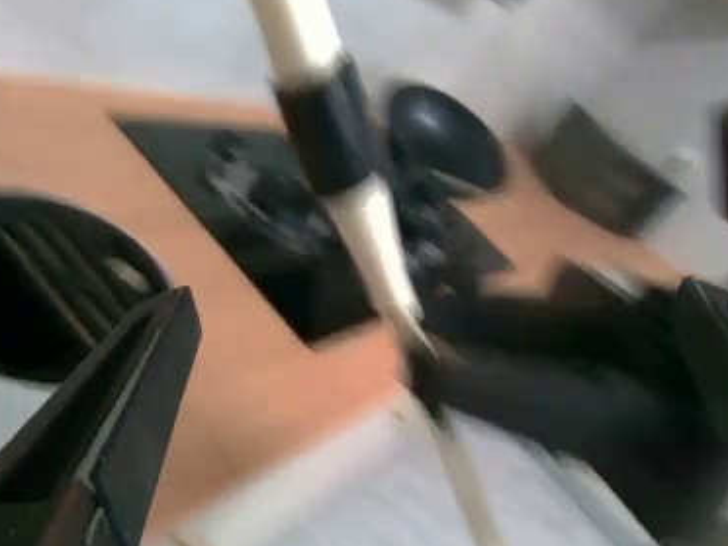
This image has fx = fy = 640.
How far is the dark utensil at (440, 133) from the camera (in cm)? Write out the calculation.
Real size ≈ 23.6 cm
Edges: (388, 116), (501, 153)
Size in pixels = √((501 - 388)² + (153 - 116)²) = 119 px
Distance from the camera = focal length × real size / size in pixels = 640 × 23.6 / 119 = 126.9 cm
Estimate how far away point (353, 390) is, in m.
0.724
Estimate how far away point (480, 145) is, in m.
1.241
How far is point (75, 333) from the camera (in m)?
0.300
